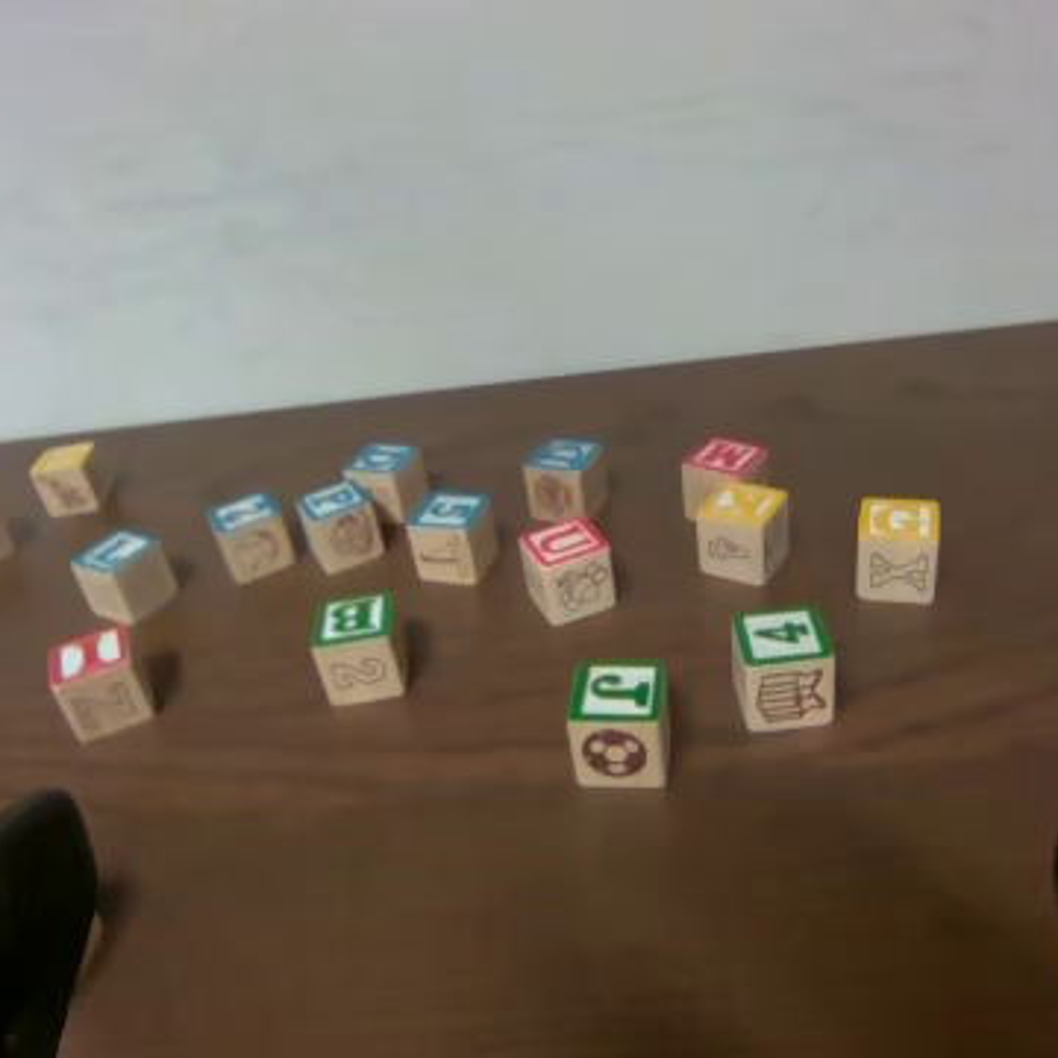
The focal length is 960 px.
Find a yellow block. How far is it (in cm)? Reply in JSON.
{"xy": [894, 518], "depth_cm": 37.7}
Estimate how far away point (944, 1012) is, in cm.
24.1
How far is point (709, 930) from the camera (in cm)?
27.1
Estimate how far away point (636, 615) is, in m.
0.398
